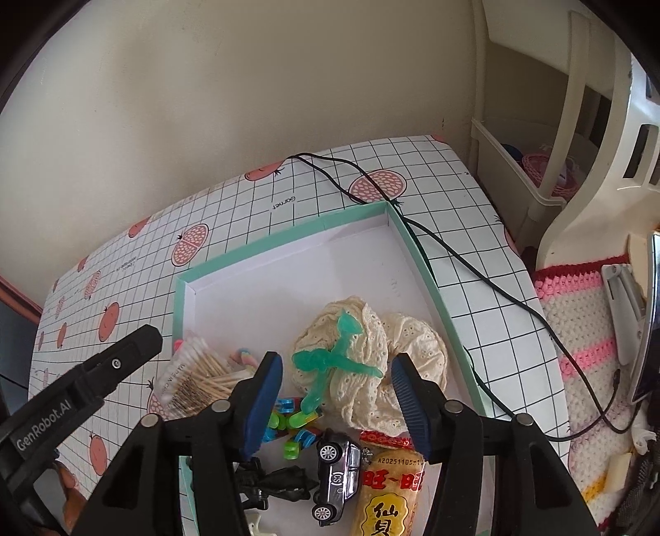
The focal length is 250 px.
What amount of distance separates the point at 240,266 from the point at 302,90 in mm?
285

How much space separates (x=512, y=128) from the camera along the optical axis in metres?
0.290

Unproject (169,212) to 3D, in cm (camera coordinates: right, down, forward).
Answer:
(-29.3, -13.8, 36.7)

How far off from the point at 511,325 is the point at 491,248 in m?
0.079

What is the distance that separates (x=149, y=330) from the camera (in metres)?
0.118

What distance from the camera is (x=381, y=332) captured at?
15.2 centimetres

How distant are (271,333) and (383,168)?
9.38 inches

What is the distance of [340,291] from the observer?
21.9 cm

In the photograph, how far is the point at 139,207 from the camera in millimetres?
422

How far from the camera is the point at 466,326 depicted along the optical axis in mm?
184

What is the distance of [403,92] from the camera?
297 mm

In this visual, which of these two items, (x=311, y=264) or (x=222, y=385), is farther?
(x=311, y=264)

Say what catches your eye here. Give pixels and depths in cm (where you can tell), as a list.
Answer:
- snack packet (390, 491): 11.7 cm
- small toy car (336, 474): 12.6 cm
- teal-rimmed white tray (289, 237): 23.5 cm
- cream lace scrunchie (371, 359)

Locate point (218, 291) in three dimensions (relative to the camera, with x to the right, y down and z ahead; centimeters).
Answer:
(-12.3, 0.1, 25.0)

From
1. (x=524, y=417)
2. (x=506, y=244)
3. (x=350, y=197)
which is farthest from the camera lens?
(x=350, y=197)

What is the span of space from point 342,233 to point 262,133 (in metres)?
0.266

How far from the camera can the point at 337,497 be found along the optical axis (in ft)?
0.389

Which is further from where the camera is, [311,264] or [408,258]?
[311,264]
